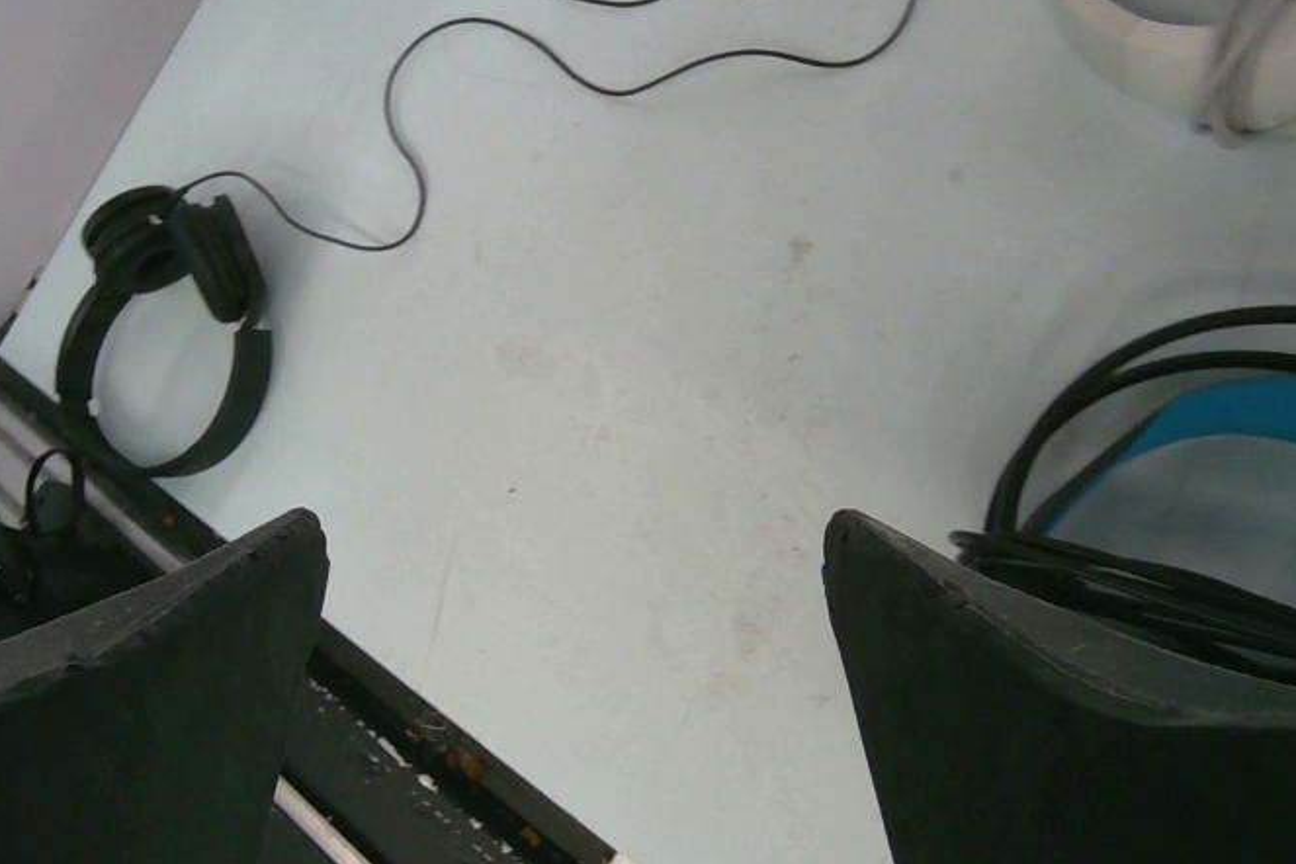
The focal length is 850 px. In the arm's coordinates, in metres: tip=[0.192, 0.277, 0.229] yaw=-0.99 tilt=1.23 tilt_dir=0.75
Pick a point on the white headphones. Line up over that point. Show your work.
White headphones: pixel (1285, 71)
Where the gripper would land: (806, 621)
Error right in the picture ≈ 0.177 m
Error up in the picture ≈ 0.162 m
Picture right, in the arm's axes = (cos(yaw), sin(yaw)) = (cos(-0.99), sin(-0.99)) = (0.549, -0.836)
Picture up, in the arm's axes = (-sin(yaw), cos(yaw)) = (0.836, 0.549)
Move = error right · picture right + error up · picture up = 0.177 · (0.549, -0.836) + 0.162 · (0.836, 0.549) = (0.233, -0.059) m
New position = tip + move = (0.192, 0.277) + (0.233, -0.059) = (0.425, 0.218) m
Distance to move = √(0.233² + (-0.059)²) = 0.240 m
Lined up before the move (within 0.02 m)? 0.240 ≥ 0.02, so no
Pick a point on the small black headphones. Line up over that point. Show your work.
Small black headphones: pixel (157, 237)
Where the gripper would land: (806, 621)
Error right in the picture ≈ -0.337 m
Error up in the picture ≈ 0.225 m
Picture right, in the arm's axes = (cos(yaw), sin(yaw)) = (cos(-0.99), sin(-0.99)) = (0.549, -0.836)
Picture up, in the arm's axes = (-sin(yaw), cos(yaw)) = (0.836, 0.549)
Move = error right · picture right + error up · picture up = -0.337 · (0.549, -0.836) + 0.225 · (0.836, 0.549) = (0.003, 0.405) m
New position = tip + move = (0.192, 0.277) + (0.003, 0.405) = (0.195, 0.682) m
Distance to move = √(0.003² + 0.405²) = 0.405 m
Lined up before the move (within 0.02 m)? 0.405 ≥ 0.02, so no
